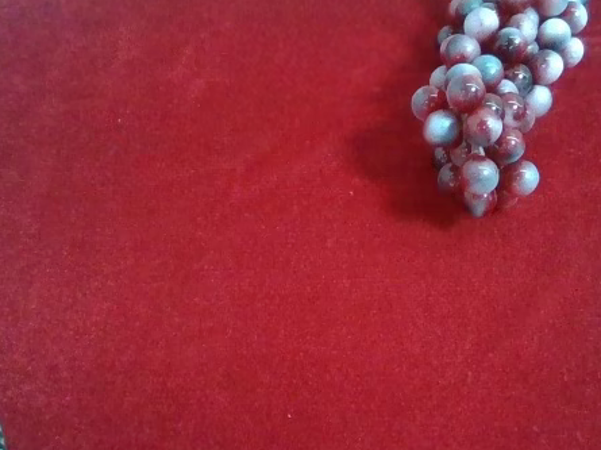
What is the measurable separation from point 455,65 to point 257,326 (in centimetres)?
16.6

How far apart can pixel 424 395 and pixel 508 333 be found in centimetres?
5.4

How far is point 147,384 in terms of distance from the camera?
0.378 metres

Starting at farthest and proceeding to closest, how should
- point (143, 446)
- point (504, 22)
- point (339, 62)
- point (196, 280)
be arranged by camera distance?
point (339, 62), point (504, 22), point (196, 280), point (143, 446)

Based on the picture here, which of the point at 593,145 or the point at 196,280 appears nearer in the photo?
the point at 196,280

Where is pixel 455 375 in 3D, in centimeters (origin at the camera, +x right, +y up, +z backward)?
(7.2, -7.0, -38.0)

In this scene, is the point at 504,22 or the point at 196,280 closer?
the point at 196,280

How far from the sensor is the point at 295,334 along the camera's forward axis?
392 mm

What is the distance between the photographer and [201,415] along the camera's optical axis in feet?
1.212

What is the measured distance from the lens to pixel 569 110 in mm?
476

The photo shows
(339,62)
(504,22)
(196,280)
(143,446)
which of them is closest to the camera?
(143,446)

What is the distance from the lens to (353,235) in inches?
16.76

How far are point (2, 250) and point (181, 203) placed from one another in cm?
9.2

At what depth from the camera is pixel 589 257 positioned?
418mm

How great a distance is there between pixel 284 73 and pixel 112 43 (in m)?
0.105

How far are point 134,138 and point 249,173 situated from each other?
0.068 m

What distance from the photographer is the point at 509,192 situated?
40.5cm

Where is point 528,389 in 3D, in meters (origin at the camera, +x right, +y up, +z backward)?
(0.106, -0.076, -0.376)

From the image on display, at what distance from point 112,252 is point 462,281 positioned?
0.177 meters

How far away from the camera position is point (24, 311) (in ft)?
1.313

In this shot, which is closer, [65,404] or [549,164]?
[65,404]

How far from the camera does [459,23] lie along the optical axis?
18.19 inches

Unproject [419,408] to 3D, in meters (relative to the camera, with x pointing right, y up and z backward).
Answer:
(0.054, -0.084, -0.370)
